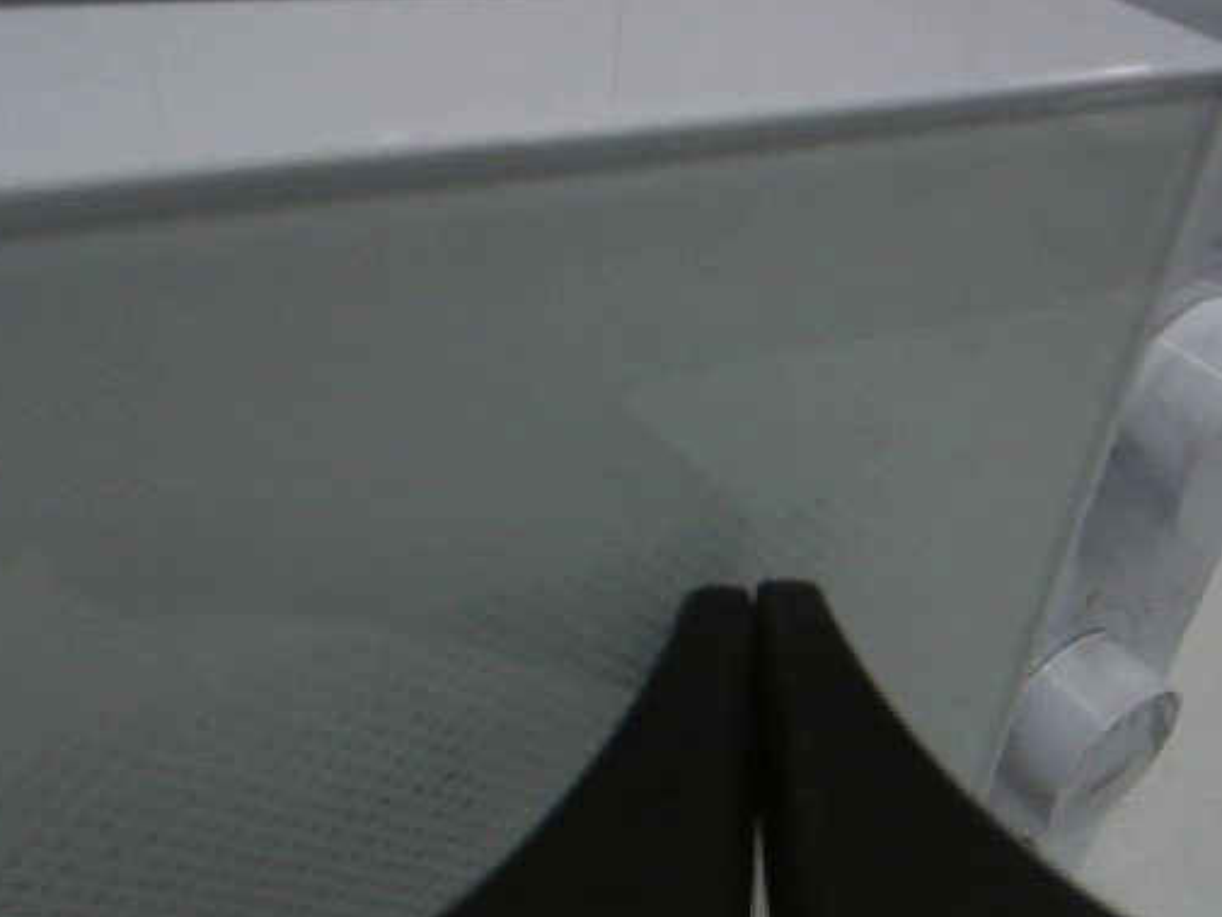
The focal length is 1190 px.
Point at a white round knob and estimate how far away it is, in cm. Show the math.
Location: (1092, 719)
Edge pixels: (1017, 795), (1145, 666)
Apparent size = √((1145 - 1017)² + (795 - 666)²) = 182 px
True size ≈ 3.6 cm
Distance from the camera = focal length · true size / apparent size = 1190 · 3.6 / 182 = 23.5 cm
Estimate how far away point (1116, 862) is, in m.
0.341
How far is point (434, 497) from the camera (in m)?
0.100
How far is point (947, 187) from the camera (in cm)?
11.5
